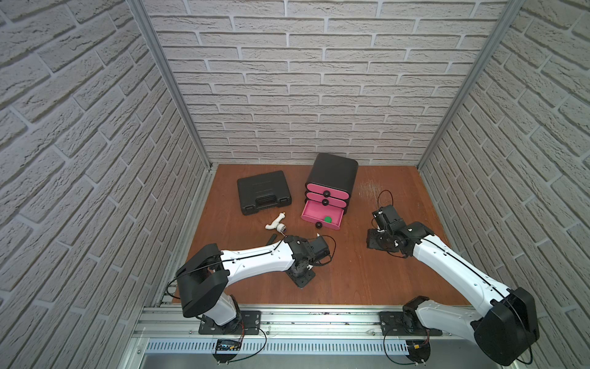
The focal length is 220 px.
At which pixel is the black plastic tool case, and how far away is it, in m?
(266, 190), 1.049 m
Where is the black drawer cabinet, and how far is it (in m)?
(337, 172), 0.993 m
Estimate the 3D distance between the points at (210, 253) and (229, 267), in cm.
5.1
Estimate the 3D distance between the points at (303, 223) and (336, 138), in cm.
46.4
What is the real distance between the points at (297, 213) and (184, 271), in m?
0.61
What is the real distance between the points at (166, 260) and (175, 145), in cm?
48.0
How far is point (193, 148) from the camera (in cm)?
112.5
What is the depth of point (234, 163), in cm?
125.9
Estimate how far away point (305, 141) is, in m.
1.16
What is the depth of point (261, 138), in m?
1.14
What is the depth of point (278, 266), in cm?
53.9
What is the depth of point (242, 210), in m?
1.00
